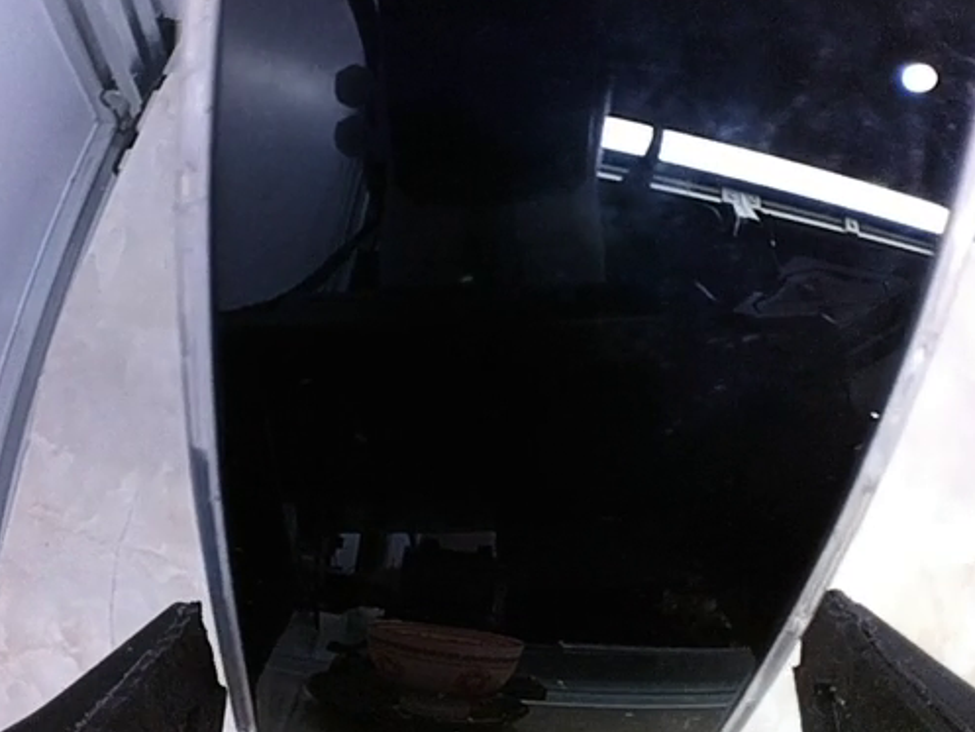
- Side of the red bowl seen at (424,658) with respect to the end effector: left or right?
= left
